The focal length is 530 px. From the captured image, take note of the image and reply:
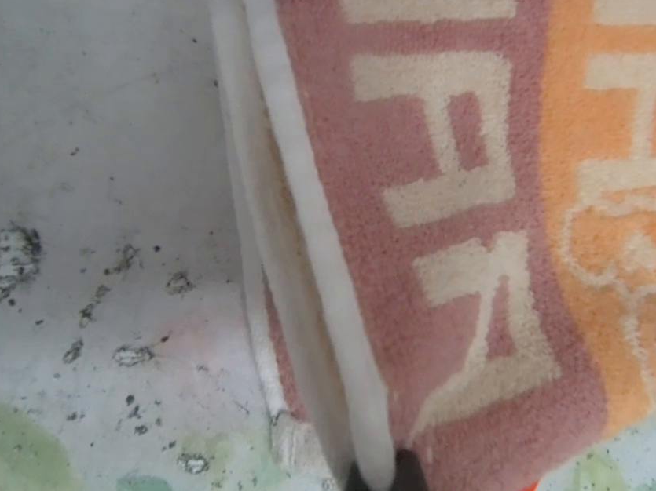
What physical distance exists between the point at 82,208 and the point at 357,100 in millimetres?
70

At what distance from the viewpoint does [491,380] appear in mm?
115

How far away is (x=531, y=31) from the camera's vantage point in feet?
0.39

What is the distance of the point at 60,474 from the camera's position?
146 millimetres

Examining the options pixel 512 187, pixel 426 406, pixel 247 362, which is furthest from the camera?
pixel 247 362

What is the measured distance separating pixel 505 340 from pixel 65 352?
10.5 cm

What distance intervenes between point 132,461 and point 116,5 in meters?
0.11

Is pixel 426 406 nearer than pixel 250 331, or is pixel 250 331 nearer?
pixel 426 406

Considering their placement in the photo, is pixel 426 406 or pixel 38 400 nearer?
pixel 426 406

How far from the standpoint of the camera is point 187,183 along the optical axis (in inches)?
5.32

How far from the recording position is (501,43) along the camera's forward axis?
118mm

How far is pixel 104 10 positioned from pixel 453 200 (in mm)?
90

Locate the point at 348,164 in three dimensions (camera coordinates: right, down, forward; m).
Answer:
(0.005, -0.017, 0.113)

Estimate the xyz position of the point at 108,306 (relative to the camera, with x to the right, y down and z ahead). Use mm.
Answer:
(-52, 13, 139)

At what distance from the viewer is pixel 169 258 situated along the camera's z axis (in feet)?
0.45

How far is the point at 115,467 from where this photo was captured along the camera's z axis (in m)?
0.15

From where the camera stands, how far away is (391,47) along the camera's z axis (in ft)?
0.37

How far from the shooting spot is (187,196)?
13.6 cm

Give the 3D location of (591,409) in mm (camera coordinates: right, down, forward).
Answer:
(61, 35, 119)

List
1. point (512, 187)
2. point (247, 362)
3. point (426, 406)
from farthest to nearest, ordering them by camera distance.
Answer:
point (247, 362) → point (512, 187) → point (426, 406)

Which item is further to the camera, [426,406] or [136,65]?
[136,65]
